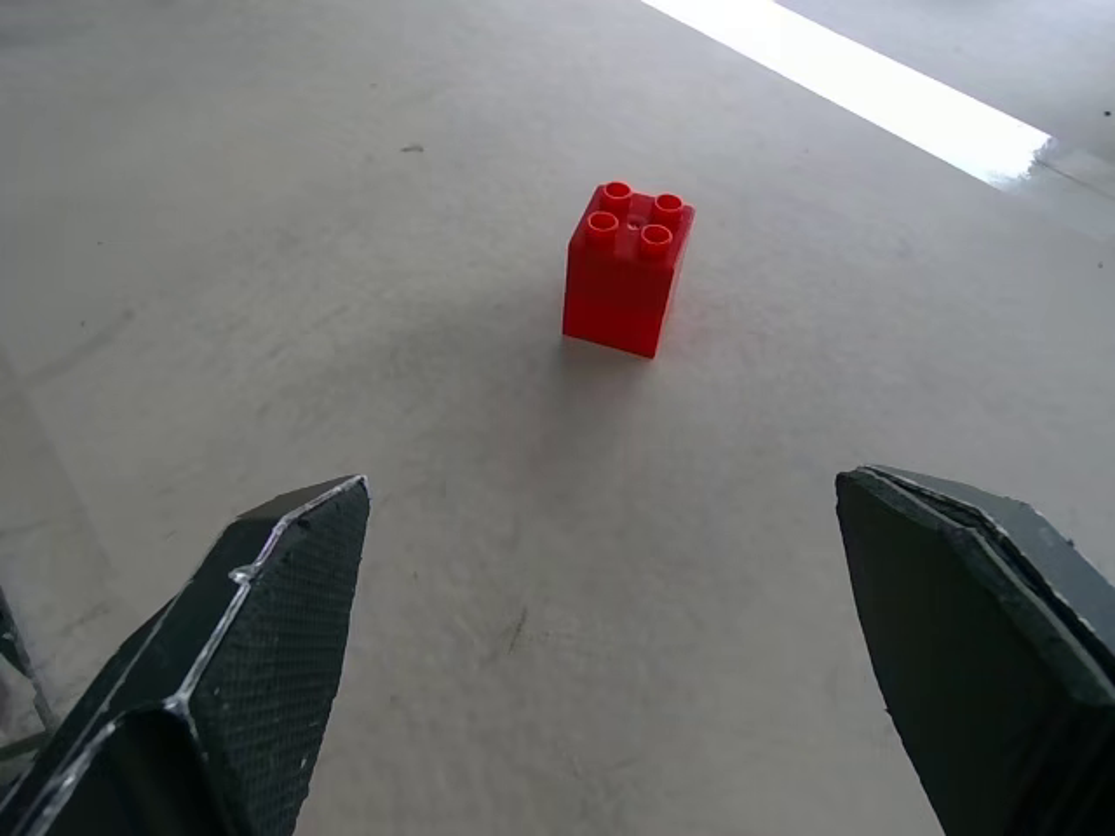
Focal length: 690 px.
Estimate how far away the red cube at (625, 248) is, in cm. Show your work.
True size ≈ 4.7 cm
Opposite edges: (599, 344), (642, 191)
Apparent size = √((642 - 599)² + (344 - 191)²) = 159 px
Distance from the camera = focal length × true size / apparent size = 690 × 4.7 / 159 = 20.4 cm
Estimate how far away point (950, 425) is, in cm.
19.4
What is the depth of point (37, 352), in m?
0.204
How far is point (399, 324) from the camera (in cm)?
21.4
